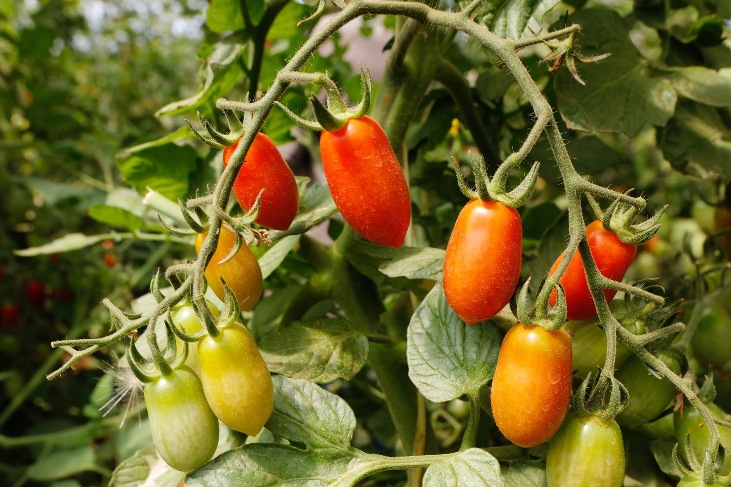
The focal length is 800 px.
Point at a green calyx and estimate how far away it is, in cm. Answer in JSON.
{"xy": [333, 102], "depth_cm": 29.3}
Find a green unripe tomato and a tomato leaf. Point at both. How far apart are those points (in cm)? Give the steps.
Green unripe tomato: pixel (236, 379), depth ≈ 27.8 cm
Tomato leaf: pixel (611, 82), depth ≈ 39.9 cm
Offset in the image plane ≈ 21.0 cm
Depth offset = 39.9 - 27.8 = 12.1 cm
Straight-line distance = √(offset in the image plane² + depth offset²) = √(21.0² + 12.1²) = 24.2 cm
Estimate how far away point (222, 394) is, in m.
0.28
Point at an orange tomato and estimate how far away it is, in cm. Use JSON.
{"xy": [483, 259], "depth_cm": 27.7}
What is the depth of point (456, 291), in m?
0.29
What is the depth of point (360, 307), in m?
0.39
